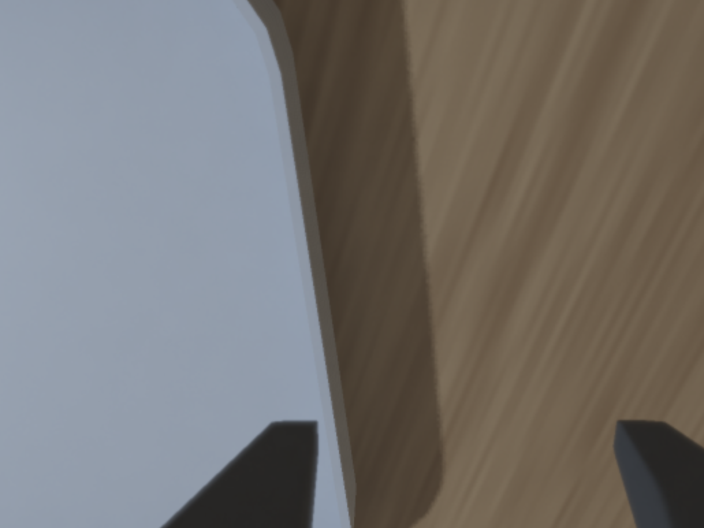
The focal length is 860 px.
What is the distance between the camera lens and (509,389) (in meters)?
0.22

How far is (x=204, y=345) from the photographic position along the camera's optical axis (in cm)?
21.7

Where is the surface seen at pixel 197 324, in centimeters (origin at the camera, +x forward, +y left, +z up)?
(21.5, 3.9, -1.5)

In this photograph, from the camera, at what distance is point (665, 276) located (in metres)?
0.20

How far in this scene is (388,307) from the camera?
0.699 feet

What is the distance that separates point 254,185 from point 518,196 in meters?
0.06

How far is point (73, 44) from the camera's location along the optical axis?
0.612 ft

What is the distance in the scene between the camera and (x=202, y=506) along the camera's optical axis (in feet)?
0.29

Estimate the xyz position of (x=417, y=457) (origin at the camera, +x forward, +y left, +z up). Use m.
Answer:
(0.232, -0.018, -0.053)

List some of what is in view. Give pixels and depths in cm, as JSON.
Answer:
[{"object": "tray", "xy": [37, 276], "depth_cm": 21.2}]

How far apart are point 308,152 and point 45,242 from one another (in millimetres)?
68

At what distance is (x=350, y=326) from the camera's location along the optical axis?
0.708 ft

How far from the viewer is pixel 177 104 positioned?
0.19 meters

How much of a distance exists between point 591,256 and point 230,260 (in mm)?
86
